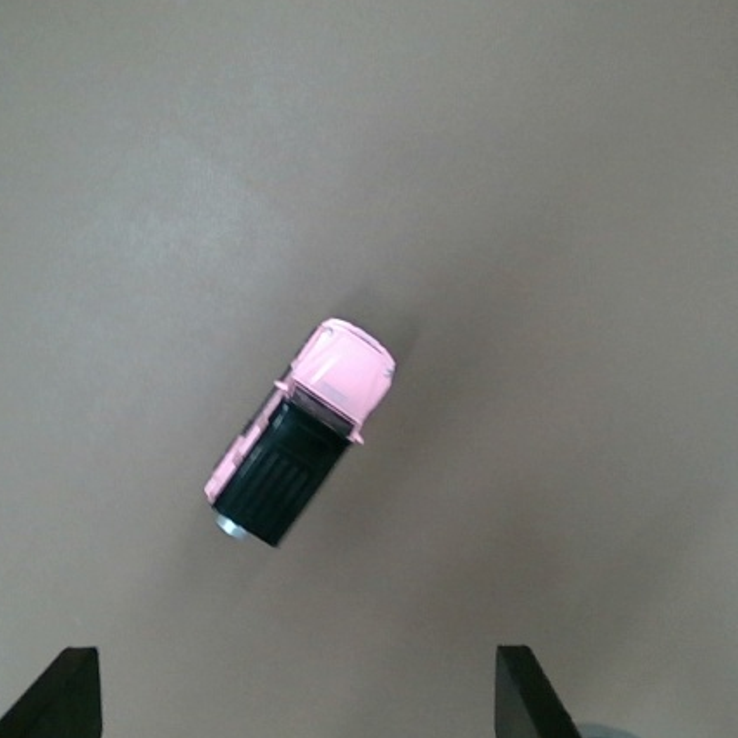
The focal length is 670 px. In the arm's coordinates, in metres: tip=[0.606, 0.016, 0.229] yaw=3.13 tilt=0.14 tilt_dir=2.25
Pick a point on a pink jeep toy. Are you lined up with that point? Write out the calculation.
Pink jeep toy: at (314, 413)
Where the gripper would land: (287, 452)
Gap right in the image ~ 0.015 m
Gap up in the image ~ 0.020 m
Image right, in the arm's axes = (cos(yaw), sin(yaw)) = (cos(3.13), sin(3.13)) = (-1.000, 0.012)
Image up, in the arm's axes = (-sin(yaw), cos(yaw)) = (-0.012, -1.000)
Move = gap right * image right + gap up * image up = 0.015 * (-1.000, 0.012) + 0.020 * (-0.012, -1.000) = (-0.015, -0.020) m
New position = tip + move = (0.606, 0.016) + (-0.015, -0.020) = (0.591, -0.004) m
Distance to move = sqrt((-0.015)**2 + (-0.020)**2) = 0.025 m
Lined up (within 0.02 m)? 0.025 >= 0.02, so no
